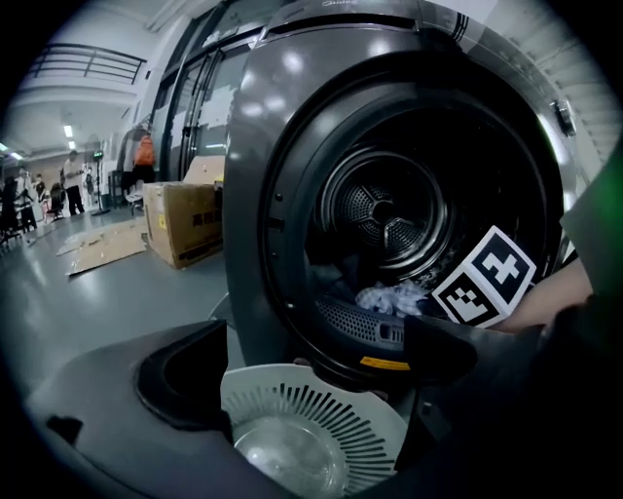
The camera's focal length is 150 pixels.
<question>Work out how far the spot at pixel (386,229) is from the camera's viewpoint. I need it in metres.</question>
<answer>About 0.570 m</answer>
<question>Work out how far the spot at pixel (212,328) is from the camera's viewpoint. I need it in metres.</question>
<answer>About 0.081 m</answer>
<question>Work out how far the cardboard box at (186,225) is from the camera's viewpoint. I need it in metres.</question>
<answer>About 0.680 m</answer>
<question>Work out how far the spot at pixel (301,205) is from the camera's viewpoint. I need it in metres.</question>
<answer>About 0.151 m</answer>
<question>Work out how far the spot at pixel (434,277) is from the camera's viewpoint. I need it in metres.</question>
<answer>About 0.463 m</answer>
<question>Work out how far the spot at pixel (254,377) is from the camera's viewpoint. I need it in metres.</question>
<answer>About 0.163 m</answer>
